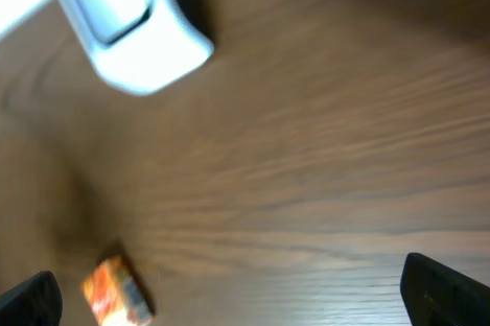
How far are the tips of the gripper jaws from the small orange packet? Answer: 27.9cm
